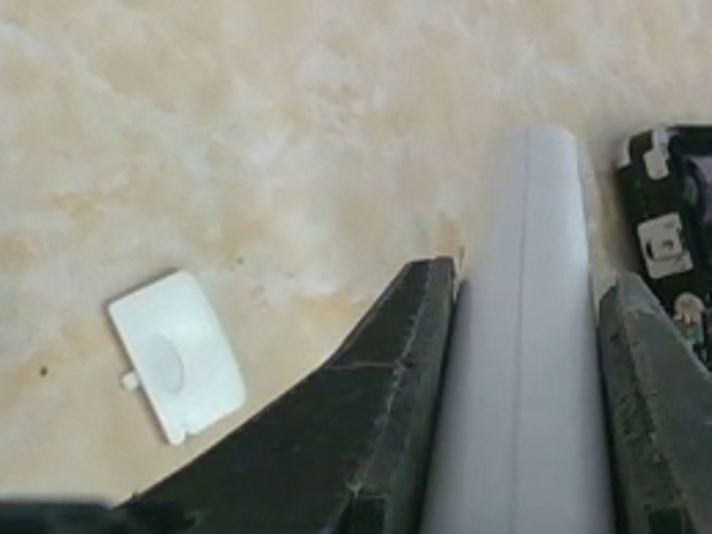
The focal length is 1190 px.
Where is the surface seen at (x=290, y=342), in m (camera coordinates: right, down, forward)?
(-0.022, 0.026, 0.431)

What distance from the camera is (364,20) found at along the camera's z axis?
49.7cm

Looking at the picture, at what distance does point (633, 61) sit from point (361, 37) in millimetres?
216

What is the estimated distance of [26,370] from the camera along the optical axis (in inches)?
14.26

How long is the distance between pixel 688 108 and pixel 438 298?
1.915ft

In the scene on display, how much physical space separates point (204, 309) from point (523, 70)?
236 mm

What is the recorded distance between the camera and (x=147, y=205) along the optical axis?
402 mm

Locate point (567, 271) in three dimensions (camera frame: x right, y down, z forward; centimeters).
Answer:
(2.5, 0.0, 13.6)

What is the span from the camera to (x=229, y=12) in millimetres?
447

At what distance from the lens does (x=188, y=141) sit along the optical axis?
16.53 inches

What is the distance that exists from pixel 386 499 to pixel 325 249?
37.1cm

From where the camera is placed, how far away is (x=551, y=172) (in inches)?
6.41

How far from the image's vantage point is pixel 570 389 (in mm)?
110

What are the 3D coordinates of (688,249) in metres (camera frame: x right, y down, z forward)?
(0.163, -0.008, 0.567)

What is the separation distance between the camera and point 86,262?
1.256 ft

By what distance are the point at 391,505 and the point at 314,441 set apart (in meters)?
0.011

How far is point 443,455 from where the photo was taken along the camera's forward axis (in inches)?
4.03
